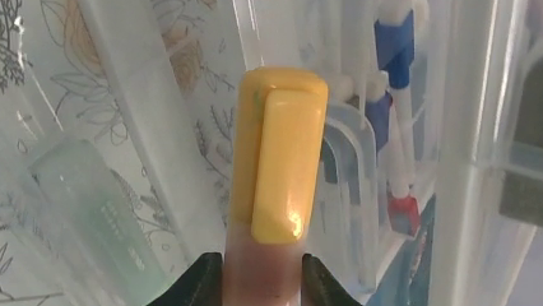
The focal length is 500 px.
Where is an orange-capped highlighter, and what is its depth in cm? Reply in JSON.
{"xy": [283, 101], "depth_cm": 11.9}
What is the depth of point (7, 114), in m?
0.164
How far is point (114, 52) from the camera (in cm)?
19.1
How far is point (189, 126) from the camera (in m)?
0.237
